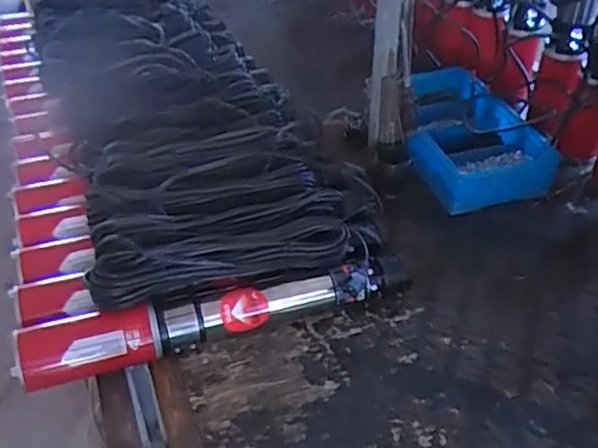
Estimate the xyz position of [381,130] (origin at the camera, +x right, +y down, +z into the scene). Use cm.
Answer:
(14.8, -16.9, 109.6)

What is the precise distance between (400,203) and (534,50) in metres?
0.45

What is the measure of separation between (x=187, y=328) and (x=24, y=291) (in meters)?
0.22

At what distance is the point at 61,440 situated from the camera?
66.56 inches

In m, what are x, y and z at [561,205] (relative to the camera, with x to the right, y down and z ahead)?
(0.451, -0.032, 1.049)

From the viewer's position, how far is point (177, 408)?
2.384ft

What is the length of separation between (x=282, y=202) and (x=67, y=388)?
1178 mm

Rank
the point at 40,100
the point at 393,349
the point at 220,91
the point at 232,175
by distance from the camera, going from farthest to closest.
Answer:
the point at 40,100, the point at 220,91, the point at 232,175, the point at 393,349

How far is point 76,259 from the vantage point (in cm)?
79.7

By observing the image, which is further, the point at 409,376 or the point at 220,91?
the point at 220,91

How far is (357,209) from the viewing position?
0.92 meters

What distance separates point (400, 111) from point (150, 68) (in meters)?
0.47

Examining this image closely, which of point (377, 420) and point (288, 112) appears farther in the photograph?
point (288, 112)

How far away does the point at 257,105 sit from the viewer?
3.608 ft

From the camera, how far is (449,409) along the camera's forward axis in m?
0.74

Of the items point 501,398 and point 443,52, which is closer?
point 501,398

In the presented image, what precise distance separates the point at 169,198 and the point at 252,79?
1.317 ft

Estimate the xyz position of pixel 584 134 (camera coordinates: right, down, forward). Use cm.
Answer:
(52.0, -16.3, 111.4)

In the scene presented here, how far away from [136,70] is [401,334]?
716 millimetres

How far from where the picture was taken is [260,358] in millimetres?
794

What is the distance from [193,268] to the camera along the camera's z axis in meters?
0.78

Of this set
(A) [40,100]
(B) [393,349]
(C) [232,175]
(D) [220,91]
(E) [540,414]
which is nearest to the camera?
(E) [540,414]

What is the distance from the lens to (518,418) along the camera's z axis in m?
0.71
